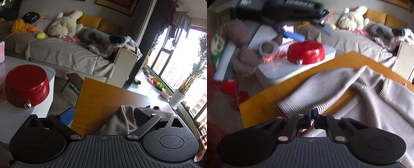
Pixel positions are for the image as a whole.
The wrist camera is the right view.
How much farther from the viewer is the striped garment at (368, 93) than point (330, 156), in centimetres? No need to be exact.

16 centimetres

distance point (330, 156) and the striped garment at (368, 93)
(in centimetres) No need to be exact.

21 centimetres

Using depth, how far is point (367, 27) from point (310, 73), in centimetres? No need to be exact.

150 centimetres

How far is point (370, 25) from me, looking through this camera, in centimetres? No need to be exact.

105 centimetres

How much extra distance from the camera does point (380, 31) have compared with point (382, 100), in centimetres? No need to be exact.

77 centimetres

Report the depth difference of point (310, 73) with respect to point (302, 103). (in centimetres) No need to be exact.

11 centimetres

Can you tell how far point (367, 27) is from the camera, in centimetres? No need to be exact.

111 centimetres

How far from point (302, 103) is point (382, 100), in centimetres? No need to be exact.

21 centimetres

